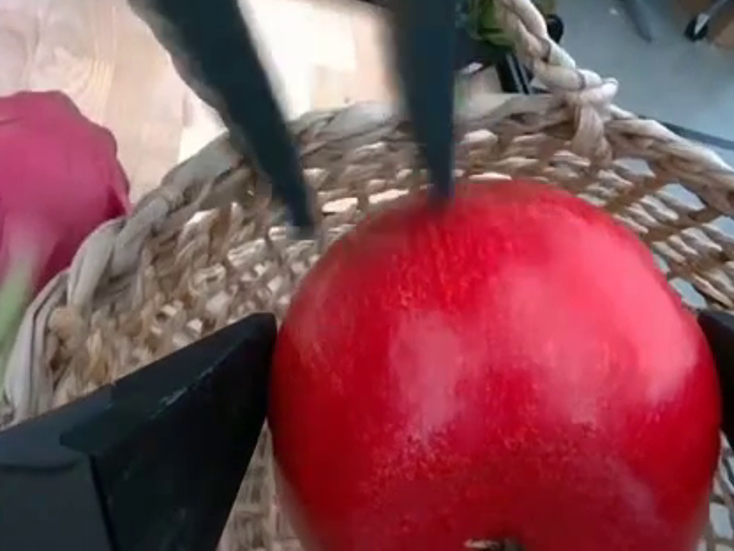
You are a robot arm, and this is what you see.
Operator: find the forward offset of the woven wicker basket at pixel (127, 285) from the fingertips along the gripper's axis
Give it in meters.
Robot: 0.026
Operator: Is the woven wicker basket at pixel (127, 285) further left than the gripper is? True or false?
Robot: True
